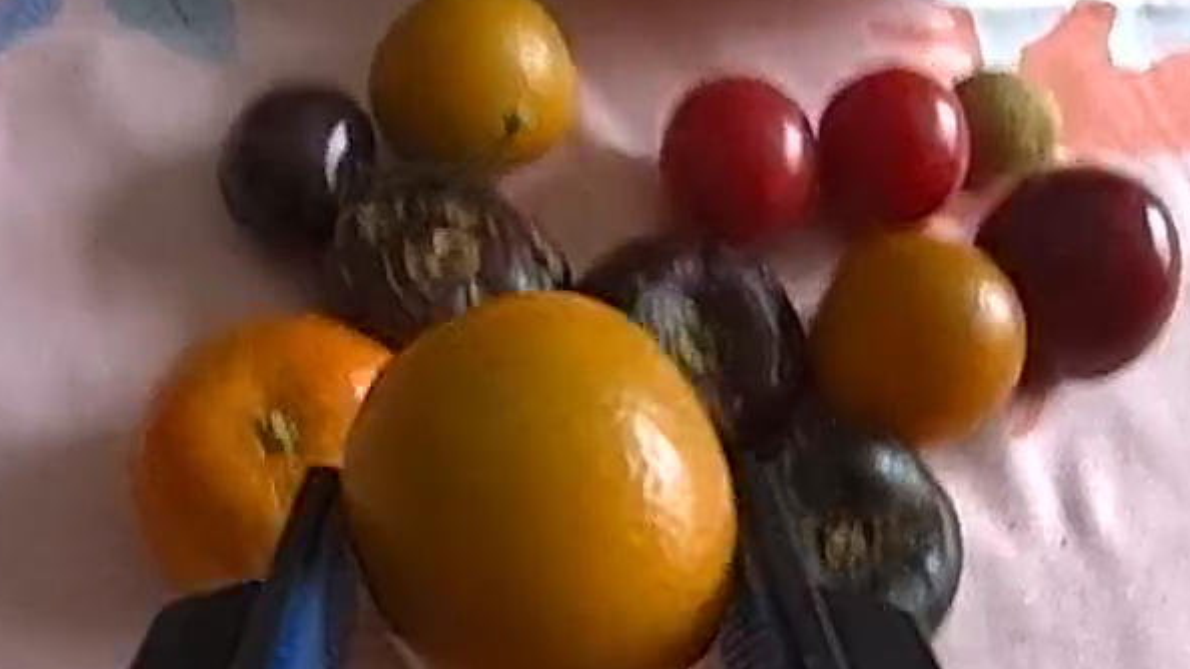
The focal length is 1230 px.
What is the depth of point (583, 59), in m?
0.25
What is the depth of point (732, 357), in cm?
19.5
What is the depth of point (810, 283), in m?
0.22
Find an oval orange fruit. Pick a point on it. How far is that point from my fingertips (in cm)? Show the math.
Where the fingertips would meet: pixel (529, 503), depth ≈ 13.1 cm
Oval orange fruit: pixel (469, 83), depth ≈ 21.3 cm
Forward = object depth − fingertip depth = 21.3 − 13.1 = 8.2 cm
Right of the fingertips ≈ -1.0 cm
Down from the fingertips ≈ -5.2 cm
Straight-line distance = √(forward² + right² + down²) = √(8.2² + (-1.0)² + (-5.2)²) = 9.8 cm
